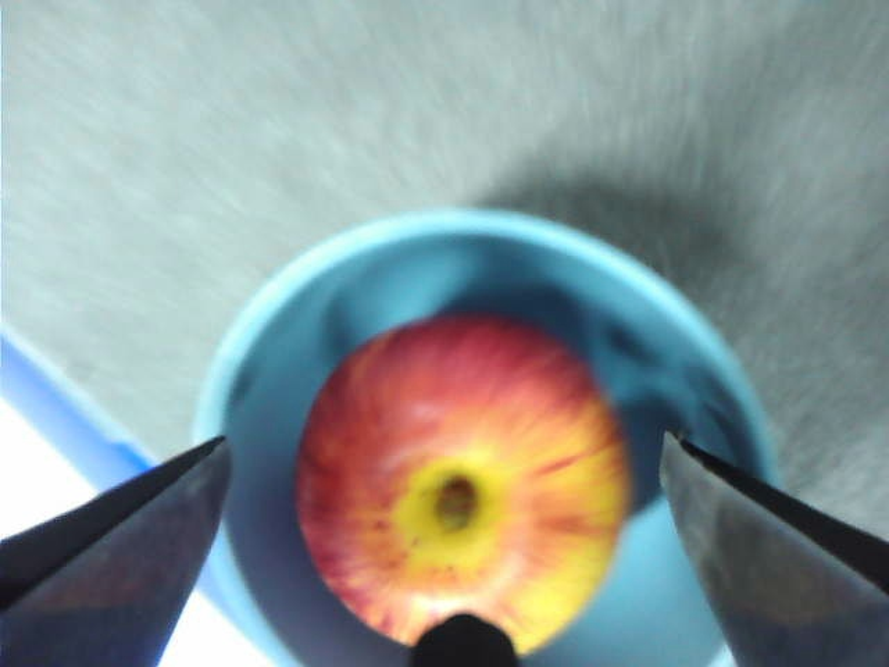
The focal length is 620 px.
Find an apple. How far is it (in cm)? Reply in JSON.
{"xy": [464, 475], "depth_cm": 12.5}
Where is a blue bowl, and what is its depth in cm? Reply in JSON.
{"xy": [668, 374], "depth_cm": 14.2}
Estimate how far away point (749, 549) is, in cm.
10.3
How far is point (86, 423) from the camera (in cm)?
22.7
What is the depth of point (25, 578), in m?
0.074
